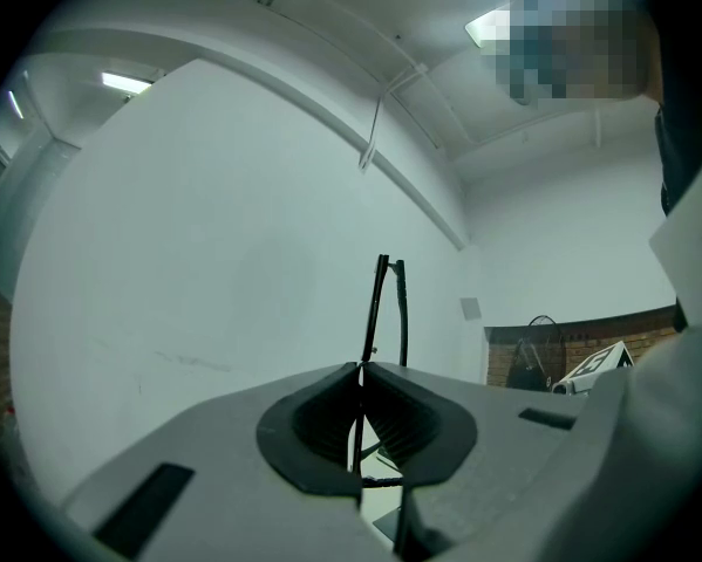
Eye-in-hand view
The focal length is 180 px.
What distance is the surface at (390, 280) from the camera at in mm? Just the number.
832
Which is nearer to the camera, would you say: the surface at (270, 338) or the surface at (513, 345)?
surface at (270, 338)
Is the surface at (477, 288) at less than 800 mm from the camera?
no
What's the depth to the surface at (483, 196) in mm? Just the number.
1625
